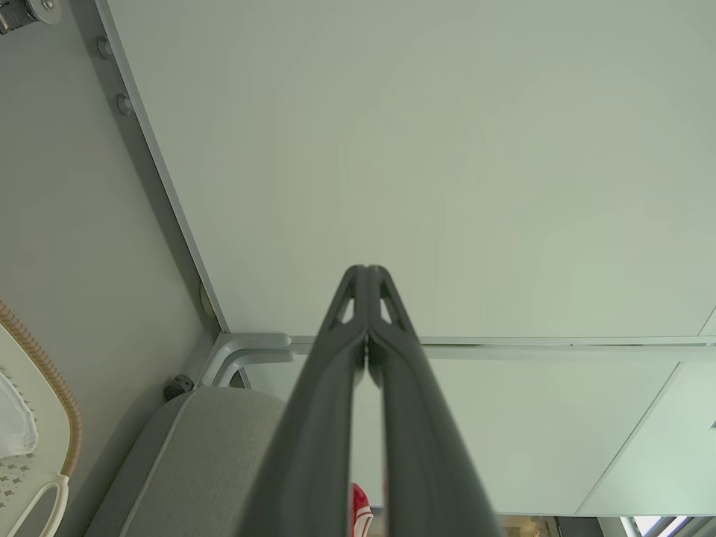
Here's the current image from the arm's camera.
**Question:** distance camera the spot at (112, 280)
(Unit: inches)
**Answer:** 25.3

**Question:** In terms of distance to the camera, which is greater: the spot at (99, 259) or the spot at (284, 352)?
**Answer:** spot at (284, 352)

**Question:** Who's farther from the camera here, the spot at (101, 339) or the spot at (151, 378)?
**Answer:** spot at (151, 378)

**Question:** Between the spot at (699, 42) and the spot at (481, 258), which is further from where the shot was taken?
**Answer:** spot at (481, 258)

